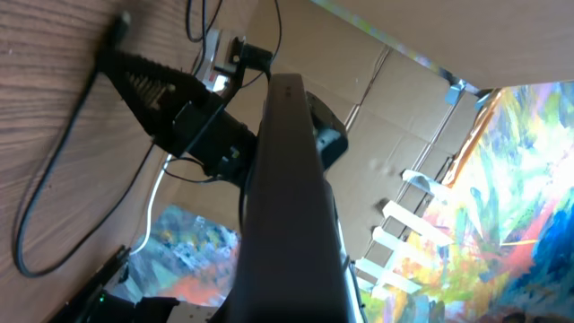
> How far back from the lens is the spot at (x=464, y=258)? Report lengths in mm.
It's about 1189 millimetres away.
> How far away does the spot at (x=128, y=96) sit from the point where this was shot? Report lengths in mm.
245 millimetres from the camera.
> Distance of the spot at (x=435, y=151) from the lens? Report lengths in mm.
1059 millimetres.
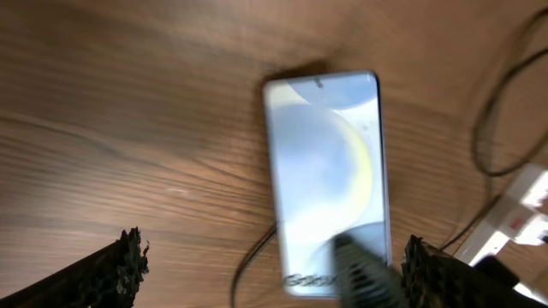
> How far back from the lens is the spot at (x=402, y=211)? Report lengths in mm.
It's about 331 millimetres away.
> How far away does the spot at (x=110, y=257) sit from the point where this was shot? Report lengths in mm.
79 millimetres from the camera.
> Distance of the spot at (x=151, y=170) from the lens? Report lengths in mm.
199 millimetres.
